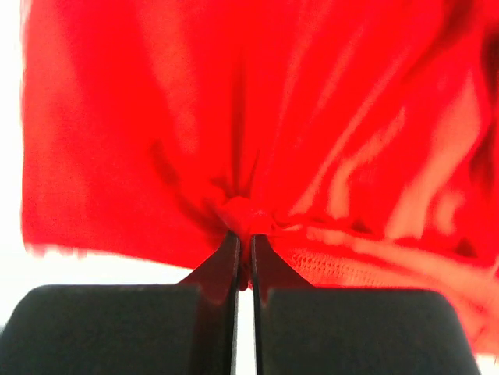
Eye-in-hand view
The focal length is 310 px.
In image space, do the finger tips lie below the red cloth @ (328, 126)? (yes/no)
Yes.
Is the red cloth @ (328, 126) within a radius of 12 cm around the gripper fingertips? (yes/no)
Yes.
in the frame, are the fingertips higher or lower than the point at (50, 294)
Higher.
